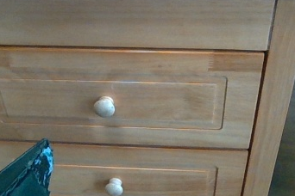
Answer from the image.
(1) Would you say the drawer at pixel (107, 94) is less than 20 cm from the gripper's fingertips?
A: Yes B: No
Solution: B
